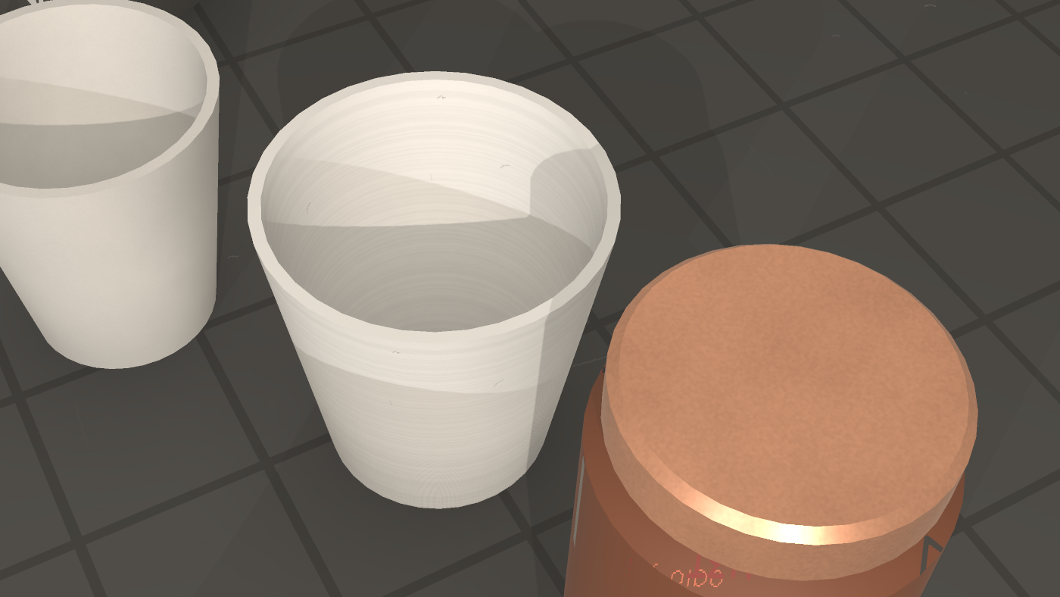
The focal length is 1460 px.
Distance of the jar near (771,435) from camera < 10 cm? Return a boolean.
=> false
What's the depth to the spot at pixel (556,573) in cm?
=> 36.7
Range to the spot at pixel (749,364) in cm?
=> 23.9
